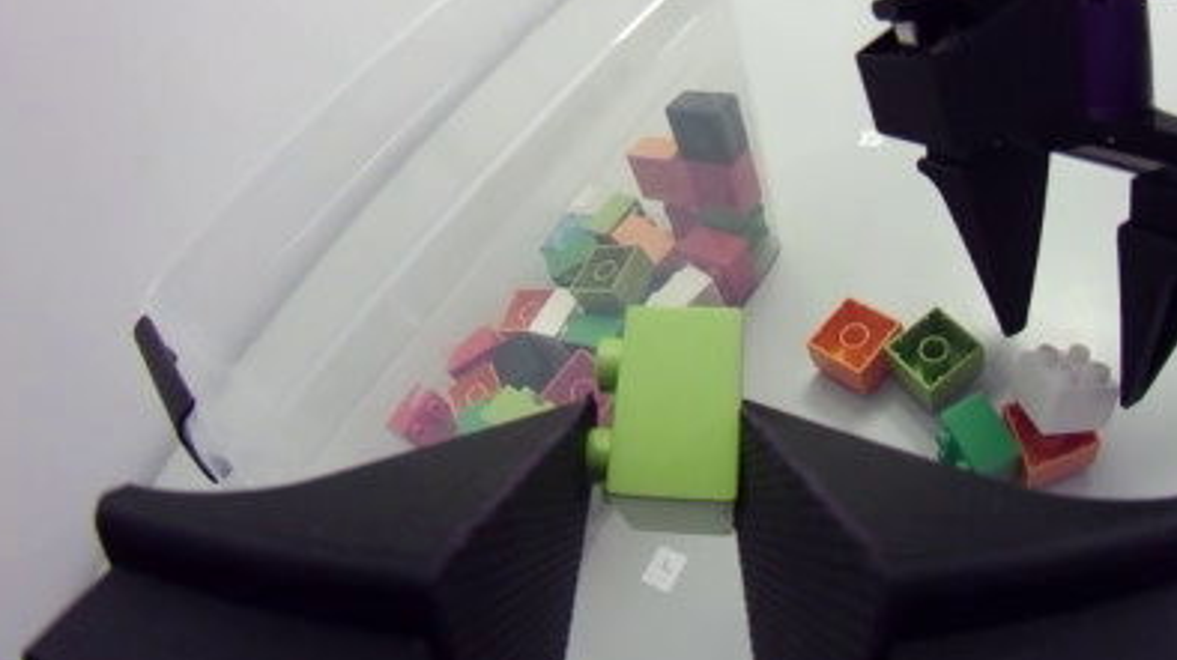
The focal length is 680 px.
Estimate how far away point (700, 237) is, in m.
0.30
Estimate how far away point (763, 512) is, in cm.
8.0
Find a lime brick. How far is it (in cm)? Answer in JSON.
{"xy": [685, 413], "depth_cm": 9.9}
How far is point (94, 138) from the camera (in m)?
0.40
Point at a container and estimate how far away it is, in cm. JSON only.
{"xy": [377, 225], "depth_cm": 33.8}
